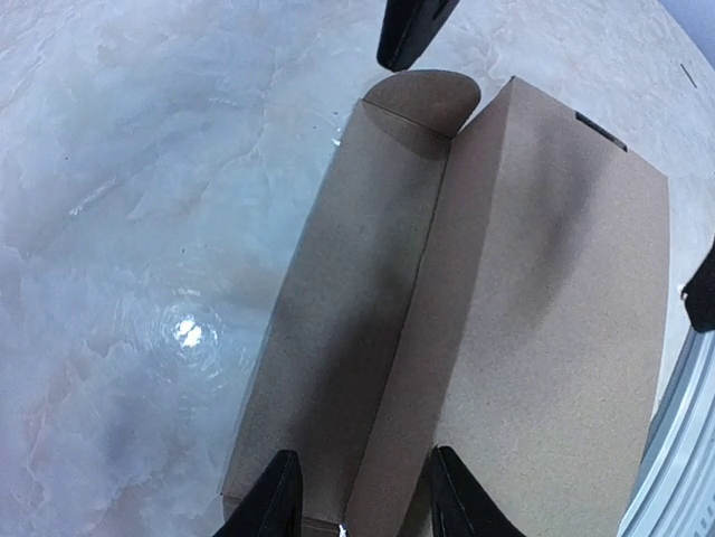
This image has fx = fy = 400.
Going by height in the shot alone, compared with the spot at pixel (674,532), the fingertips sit higher.
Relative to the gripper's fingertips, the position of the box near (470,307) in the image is higher.
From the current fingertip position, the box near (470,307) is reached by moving 1.2 inches right, 1.2 inches up and 1.1 inches forward.
